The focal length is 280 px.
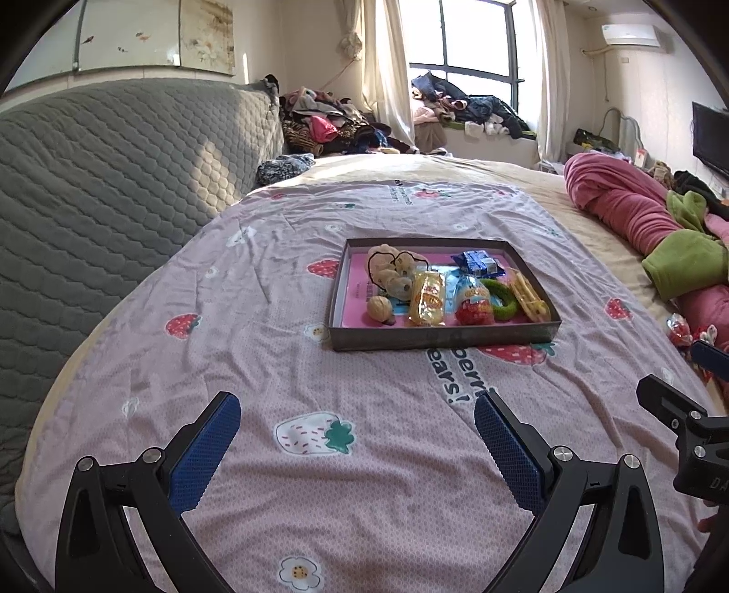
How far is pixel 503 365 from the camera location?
293 mm

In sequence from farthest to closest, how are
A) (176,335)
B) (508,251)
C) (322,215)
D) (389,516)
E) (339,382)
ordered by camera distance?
(322,215) > (508,251) > (176,335) > (339,382) > (389,516)

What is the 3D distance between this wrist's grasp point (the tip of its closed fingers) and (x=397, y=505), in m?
0.135

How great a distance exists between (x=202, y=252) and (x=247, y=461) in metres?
0.488

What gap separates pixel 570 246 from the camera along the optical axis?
20.07 inches

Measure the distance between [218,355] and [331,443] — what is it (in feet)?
0.612

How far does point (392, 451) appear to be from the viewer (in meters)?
0.226

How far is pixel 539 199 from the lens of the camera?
0.806 m

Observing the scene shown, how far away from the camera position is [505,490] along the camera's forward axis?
0.576ft

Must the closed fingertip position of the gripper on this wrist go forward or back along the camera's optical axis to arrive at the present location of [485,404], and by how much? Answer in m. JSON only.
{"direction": "back", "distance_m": 0.026}

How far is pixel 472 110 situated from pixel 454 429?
9.981 ft

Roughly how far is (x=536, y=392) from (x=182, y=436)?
31.0cm

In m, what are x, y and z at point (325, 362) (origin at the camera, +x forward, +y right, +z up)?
(0.321, -0.040, -0.057)

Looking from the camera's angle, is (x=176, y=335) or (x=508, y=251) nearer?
(x=176, y=335)

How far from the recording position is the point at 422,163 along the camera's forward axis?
1235 mm

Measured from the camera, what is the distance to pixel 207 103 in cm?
73.7

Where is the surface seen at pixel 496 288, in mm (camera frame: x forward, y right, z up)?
(385, 204, 36)

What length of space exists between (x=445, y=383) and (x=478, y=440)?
7.7 cm

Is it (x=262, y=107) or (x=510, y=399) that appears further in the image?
(x=262, y=107)

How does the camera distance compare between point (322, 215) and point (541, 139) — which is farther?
point (541, 139)

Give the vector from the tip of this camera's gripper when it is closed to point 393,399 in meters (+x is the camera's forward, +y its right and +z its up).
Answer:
(0.142, 0.033, -0.053)

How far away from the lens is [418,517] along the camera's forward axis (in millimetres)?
175

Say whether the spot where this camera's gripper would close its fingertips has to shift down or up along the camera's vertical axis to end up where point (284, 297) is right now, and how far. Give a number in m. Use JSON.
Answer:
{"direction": "up", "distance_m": 0.058}

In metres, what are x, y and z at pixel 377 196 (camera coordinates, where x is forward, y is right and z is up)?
(0.744, 0.047, 0.325)

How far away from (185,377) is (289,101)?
2082 mm

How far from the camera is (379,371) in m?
0.307

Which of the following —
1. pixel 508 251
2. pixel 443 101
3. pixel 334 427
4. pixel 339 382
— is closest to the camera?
pixel 334 427
